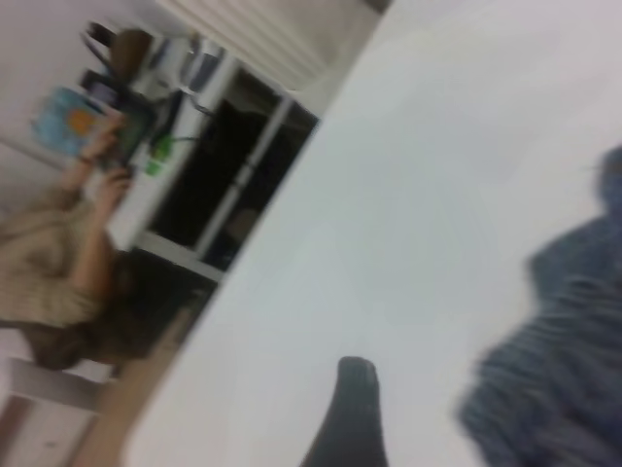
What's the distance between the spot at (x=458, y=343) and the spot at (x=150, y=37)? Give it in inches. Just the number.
79.3
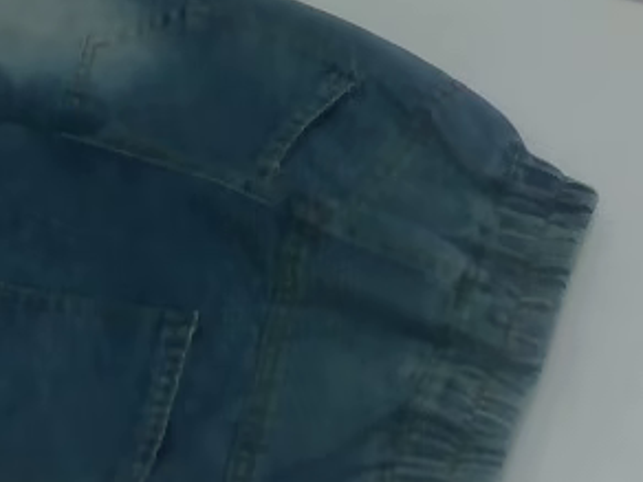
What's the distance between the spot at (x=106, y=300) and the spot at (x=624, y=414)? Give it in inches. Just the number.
8.6
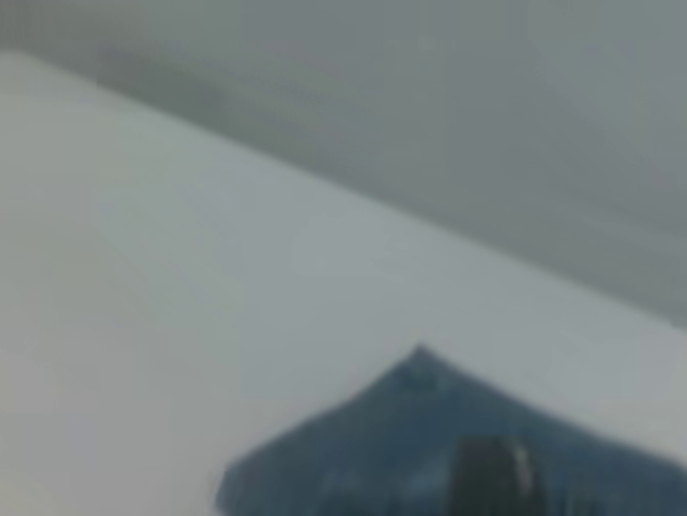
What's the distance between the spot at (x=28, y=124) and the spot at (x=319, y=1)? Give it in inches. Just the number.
10.4
